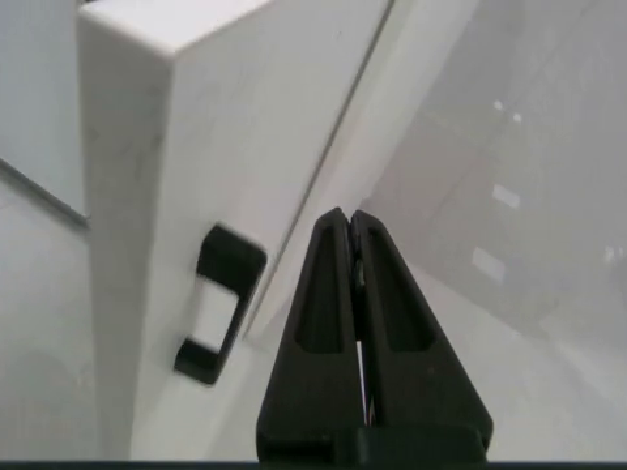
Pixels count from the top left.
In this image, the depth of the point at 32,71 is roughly 69.6 cm.
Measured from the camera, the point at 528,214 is 103.7 cm away.
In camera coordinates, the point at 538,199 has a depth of 100.7 cm.
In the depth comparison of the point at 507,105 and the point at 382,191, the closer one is the point at 507,105.
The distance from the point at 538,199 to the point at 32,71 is 107.0 cm.
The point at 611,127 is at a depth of 86.5 cm.
